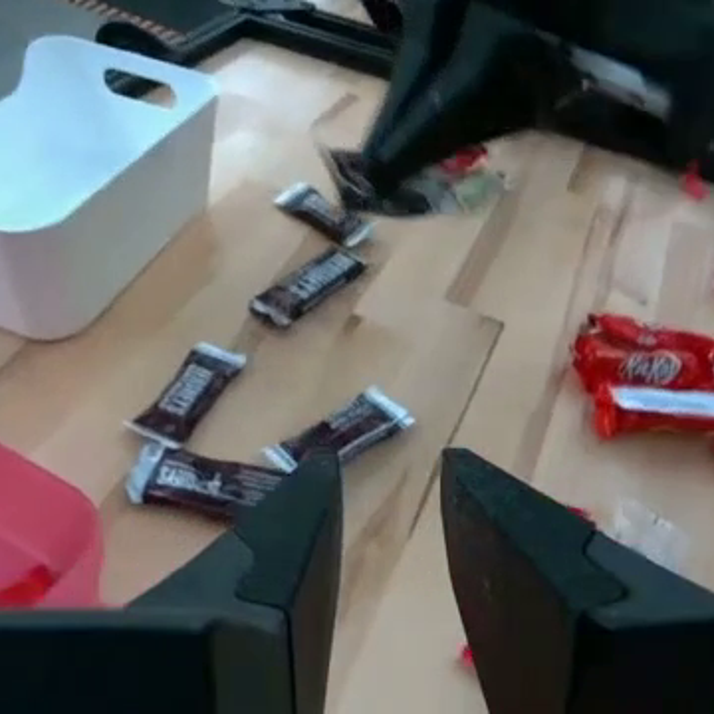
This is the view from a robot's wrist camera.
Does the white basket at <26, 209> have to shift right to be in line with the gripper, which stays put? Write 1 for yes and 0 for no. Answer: 1
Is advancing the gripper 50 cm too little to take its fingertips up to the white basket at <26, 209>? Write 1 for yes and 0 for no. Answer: 0
